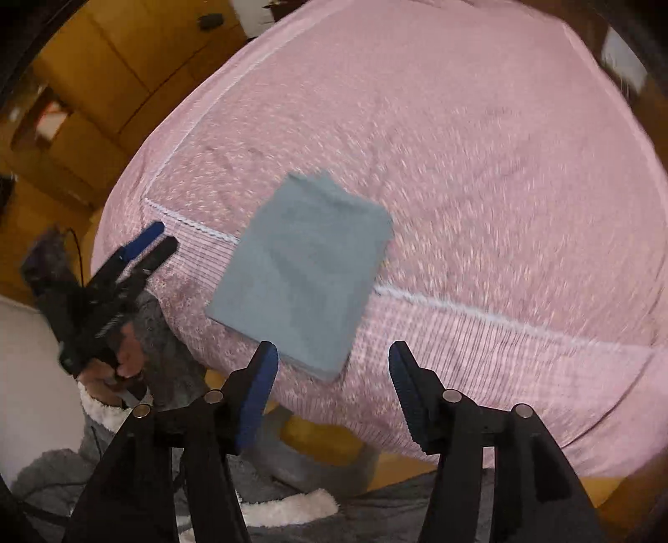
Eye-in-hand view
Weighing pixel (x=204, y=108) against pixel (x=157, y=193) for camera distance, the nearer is pixel (x=157, y=193).
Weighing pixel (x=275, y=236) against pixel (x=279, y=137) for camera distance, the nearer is pixel (x=275, y=236).
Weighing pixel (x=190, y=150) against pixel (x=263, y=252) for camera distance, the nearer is pixel (x=263, y=252).
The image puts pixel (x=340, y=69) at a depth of 16.8 inches.
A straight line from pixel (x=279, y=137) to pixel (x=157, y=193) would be 10.9 inches long.
